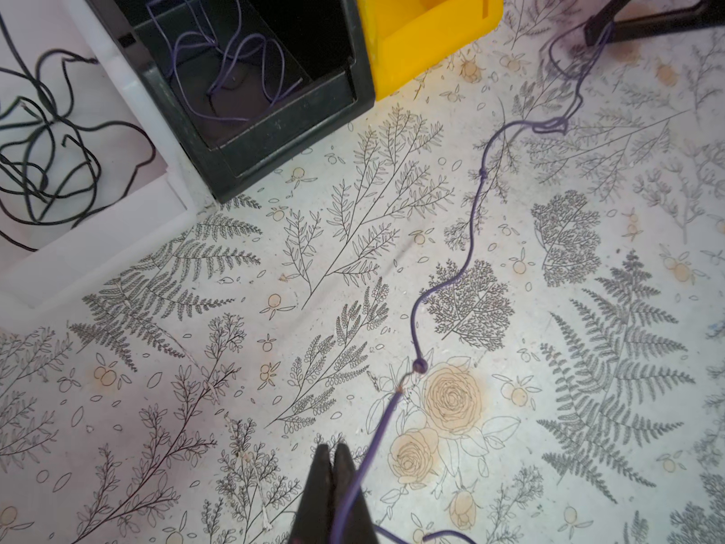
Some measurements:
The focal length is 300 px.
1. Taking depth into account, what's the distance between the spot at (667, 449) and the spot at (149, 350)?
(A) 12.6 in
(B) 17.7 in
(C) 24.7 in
(A)
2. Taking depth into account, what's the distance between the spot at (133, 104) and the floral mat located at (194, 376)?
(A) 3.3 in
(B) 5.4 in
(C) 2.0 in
(B)
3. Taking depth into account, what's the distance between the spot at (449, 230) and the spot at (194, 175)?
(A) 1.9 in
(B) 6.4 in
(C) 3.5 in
(B)
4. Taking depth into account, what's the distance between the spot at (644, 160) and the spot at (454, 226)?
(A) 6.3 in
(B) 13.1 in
(A)
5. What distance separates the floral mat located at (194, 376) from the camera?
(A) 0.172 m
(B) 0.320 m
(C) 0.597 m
(A)
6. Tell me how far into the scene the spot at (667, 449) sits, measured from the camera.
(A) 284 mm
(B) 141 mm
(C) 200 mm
(C)
